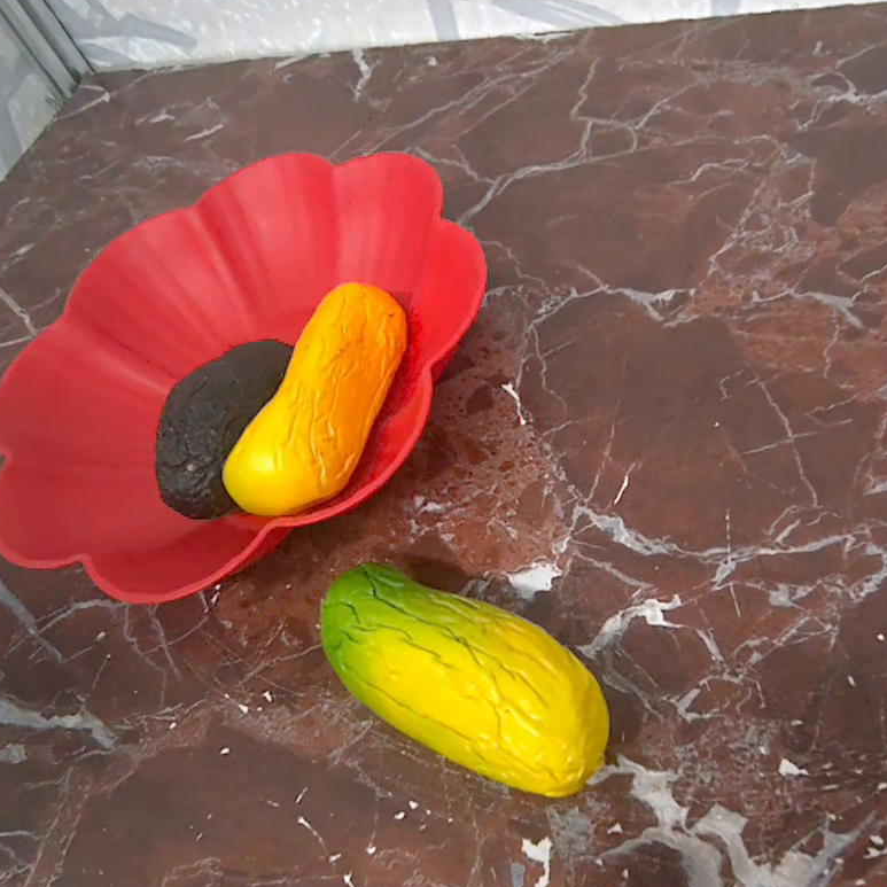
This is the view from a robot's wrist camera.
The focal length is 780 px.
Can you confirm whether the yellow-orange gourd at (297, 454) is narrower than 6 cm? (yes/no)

Yes.

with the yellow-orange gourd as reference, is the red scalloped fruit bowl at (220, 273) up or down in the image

Up.

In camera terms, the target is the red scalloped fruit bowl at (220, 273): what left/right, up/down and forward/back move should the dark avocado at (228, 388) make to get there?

4.0 cm left, 7.9 cm up, 8.9 cm forward.

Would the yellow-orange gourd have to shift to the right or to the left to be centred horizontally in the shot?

Right.

